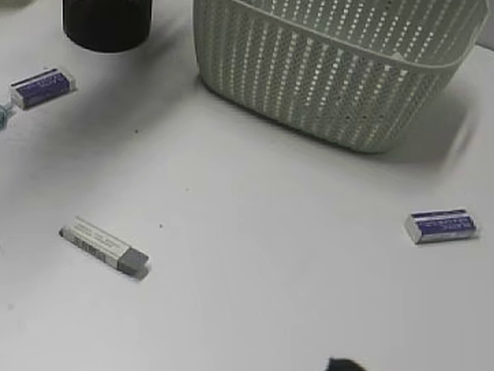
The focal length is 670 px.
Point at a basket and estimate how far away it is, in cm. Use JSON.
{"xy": [340, 57], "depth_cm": 45.7}
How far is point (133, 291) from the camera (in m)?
0.419
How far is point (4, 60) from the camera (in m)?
0.554
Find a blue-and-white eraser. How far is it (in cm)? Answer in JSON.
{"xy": [455, 224], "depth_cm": 46.6}
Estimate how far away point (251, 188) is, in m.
0.486
